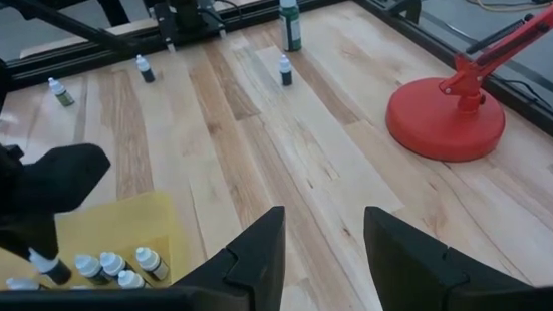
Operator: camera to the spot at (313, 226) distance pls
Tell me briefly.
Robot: It's roughly 13.9 inches from the lens.
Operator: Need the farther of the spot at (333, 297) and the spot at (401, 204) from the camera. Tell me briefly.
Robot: Looks like the spot at (401, 204).
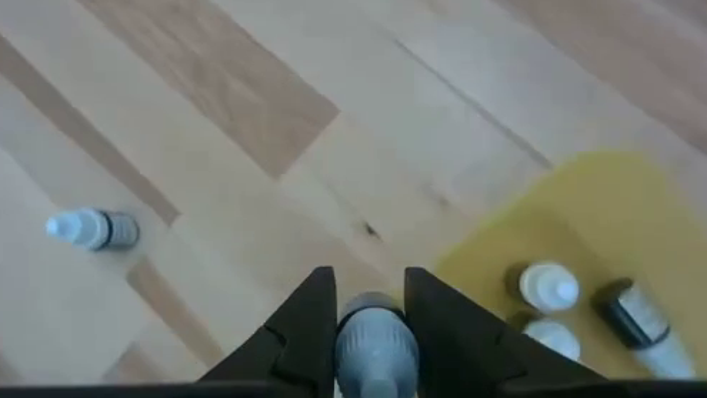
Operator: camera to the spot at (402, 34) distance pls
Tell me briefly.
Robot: It's roughly 9.0 inches from the lens.
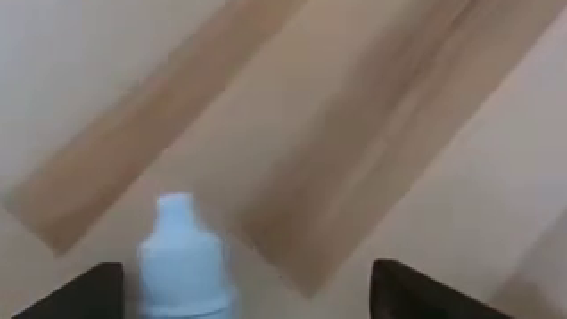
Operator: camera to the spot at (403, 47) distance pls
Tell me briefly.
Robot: It's roughly 4.7 inches from the lens.
